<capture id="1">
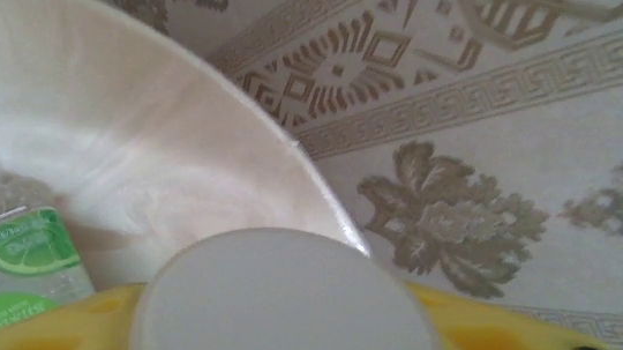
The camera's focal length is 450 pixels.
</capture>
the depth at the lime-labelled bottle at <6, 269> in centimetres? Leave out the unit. 20.2
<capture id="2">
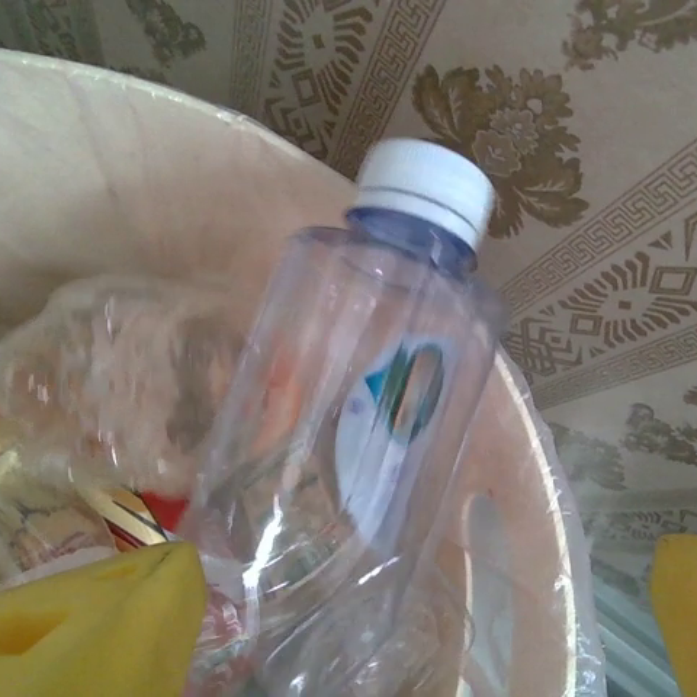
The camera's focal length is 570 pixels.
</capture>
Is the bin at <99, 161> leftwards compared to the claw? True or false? true
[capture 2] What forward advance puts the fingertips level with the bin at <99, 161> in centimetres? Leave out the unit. 10.6
